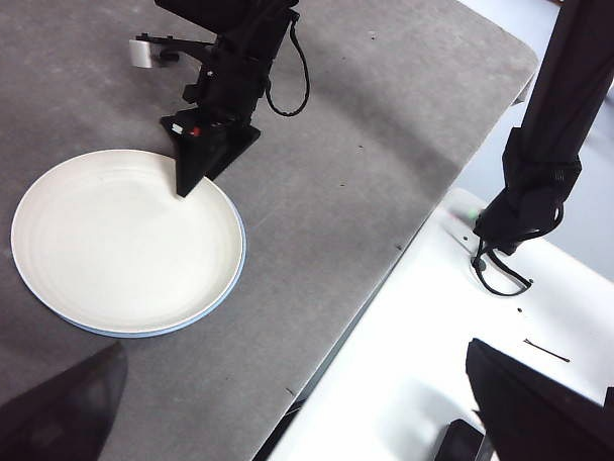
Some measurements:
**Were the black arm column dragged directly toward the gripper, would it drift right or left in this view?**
left

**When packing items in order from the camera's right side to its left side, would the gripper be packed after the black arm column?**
yes

